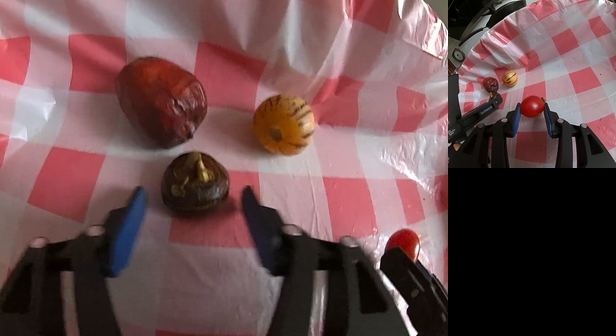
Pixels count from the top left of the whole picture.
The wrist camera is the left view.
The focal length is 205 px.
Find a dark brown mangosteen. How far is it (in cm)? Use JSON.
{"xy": [195, 184], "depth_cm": 10.9}
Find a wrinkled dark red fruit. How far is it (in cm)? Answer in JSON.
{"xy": [162, 108], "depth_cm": 12.0}
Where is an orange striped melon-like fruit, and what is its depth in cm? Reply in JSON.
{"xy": [284, 125], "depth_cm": 12.5}
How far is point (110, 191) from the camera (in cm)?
12.6
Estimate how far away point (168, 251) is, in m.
0.10
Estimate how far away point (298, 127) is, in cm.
12.2
